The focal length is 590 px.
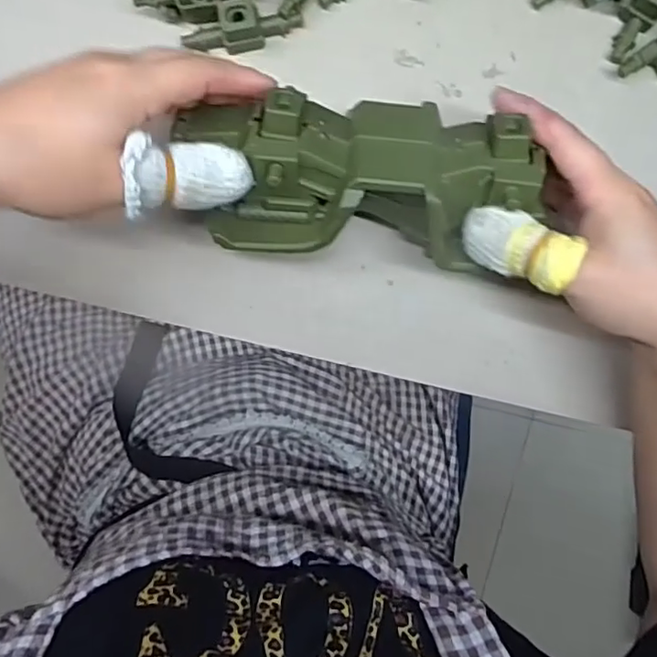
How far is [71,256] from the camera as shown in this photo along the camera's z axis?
1.113ft

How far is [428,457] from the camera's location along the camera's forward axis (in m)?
0.53

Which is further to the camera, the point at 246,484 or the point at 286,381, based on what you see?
the point at 286,381

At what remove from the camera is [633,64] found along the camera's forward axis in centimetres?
33.6

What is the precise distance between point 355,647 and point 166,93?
0.26 metres

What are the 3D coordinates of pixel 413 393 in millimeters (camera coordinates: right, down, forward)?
(80, 61, 548)

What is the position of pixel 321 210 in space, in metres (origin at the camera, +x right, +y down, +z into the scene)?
(-0.003, -0.060, 0.302)

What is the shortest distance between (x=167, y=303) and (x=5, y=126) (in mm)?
143

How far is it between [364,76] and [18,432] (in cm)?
45.4

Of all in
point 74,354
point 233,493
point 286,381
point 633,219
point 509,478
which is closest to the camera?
point 633,219

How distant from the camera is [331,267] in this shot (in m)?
0.36

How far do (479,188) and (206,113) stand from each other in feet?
0.46

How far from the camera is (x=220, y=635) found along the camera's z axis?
0.819 ft

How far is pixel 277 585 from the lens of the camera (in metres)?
0.28

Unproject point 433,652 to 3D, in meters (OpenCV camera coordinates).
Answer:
(0.047, 0.144, 0.256)

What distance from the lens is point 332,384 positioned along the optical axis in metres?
0.55

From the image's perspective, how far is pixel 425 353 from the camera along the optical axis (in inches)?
14.09

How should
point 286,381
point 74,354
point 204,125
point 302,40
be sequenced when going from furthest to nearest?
point 74,354 → point 286,381 → point 302,40 → point 204,125

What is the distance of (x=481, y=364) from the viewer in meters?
0.36

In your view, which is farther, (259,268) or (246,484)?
(246,484)

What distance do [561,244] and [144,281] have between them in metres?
0.23

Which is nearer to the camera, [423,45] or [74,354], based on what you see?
[423,45]

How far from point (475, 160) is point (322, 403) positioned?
0.28 metres
